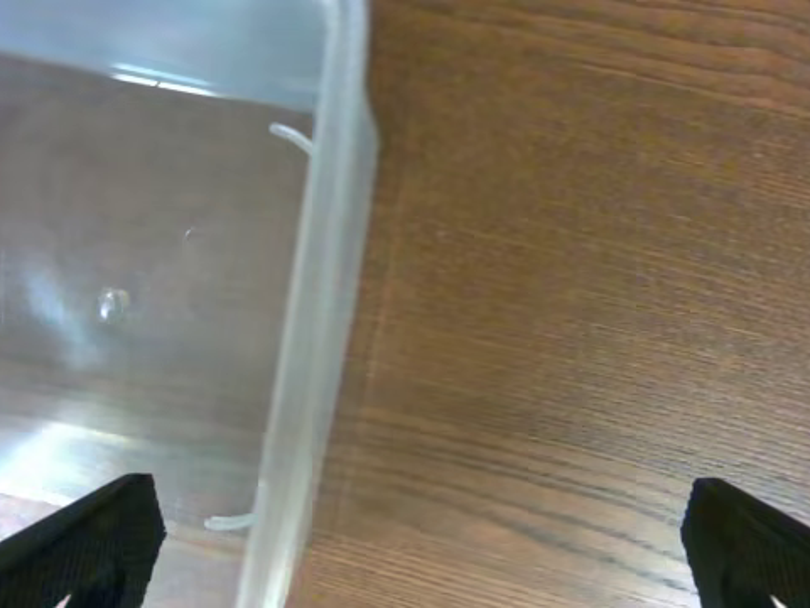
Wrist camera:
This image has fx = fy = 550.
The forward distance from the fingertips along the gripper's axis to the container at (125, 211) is 11.9 centimetres.
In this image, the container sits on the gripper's left.
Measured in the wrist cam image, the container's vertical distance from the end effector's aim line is 1.9 centimetres up.
